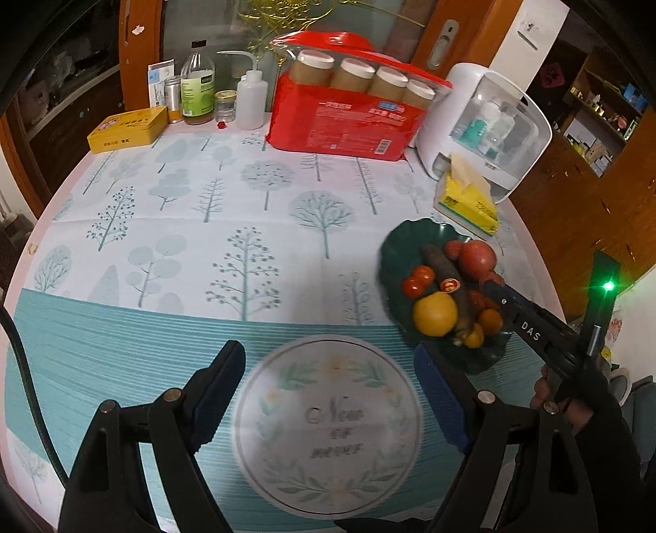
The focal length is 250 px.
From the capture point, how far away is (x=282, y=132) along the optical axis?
38.3cm

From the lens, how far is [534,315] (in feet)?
0.48

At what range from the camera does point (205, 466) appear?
17.0 centimetres

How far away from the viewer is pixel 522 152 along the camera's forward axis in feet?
1.29

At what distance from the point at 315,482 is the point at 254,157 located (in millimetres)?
477

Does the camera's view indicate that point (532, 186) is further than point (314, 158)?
Yes

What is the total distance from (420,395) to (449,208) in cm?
33.7

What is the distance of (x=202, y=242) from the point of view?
0.29 metres

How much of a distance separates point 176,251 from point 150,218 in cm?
8.2

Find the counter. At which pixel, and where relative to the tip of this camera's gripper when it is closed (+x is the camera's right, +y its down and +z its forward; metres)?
[164, 229], offset (-0.218, -0.100, 0.154)

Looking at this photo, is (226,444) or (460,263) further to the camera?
(460,263)

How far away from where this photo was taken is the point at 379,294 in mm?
313

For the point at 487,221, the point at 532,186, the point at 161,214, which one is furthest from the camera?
the point at 532,186

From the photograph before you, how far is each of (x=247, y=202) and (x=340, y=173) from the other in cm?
17.8

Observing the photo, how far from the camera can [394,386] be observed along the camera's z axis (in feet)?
0.84

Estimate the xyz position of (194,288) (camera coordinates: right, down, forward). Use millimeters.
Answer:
(-150, 12, 258)

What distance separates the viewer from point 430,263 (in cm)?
32.9

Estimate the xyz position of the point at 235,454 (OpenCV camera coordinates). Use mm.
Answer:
(-87, 167, 185)
